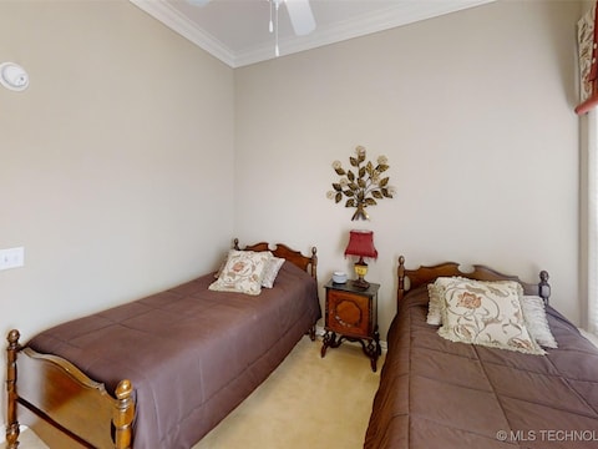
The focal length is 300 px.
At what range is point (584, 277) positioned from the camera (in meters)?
2.35

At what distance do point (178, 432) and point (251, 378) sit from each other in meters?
0.64

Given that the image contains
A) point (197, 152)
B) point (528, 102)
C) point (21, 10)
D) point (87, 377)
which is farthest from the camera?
point (197, 152)

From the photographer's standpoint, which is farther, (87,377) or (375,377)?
(375,377)

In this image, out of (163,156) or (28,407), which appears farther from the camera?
(163,156)

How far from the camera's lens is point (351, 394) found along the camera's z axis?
7.73ft

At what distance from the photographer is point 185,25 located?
2907mm

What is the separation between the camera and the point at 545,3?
2.44m

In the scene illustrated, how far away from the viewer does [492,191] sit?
2618 millimetres

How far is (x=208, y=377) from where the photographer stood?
1.76 m

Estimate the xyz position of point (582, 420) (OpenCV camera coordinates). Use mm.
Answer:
(1101, 765, 1212)

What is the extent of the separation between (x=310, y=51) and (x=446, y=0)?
1.30 meters

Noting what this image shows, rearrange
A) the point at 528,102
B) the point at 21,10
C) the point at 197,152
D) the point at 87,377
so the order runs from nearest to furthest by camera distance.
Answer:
the point at 87,377 → the point at 21,10 → the point at 528,102 → the point at 197,152

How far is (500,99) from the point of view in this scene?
2580mm

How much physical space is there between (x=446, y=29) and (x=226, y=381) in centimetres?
337

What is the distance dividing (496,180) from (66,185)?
132 inches

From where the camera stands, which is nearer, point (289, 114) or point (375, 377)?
point (375, 377)

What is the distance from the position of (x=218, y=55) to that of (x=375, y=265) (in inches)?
115

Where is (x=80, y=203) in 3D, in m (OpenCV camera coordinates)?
(-1.60, -0.15, 2.14)

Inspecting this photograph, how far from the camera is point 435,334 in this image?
6.41 feet

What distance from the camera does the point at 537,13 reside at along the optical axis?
246 cm

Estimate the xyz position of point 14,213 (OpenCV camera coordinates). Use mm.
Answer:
(-1767, -66, 1798)

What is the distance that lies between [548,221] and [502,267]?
0.49 meters
